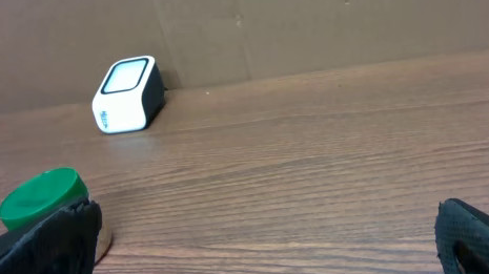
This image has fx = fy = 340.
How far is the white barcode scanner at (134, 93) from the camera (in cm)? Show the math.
Actual span: about 12.0 cm
Edges: (93, 100), (164, 89)
Apparent span = sqrt((164 - 93)^2 + (100 - 89)^2) = 72 px
Distance from the camera = focal length * actual span / apparent span = 340 * 12.0 / 72 = 56.7 cm
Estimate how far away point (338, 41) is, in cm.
60.4
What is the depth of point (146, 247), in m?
0.335
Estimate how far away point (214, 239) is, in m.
0.326
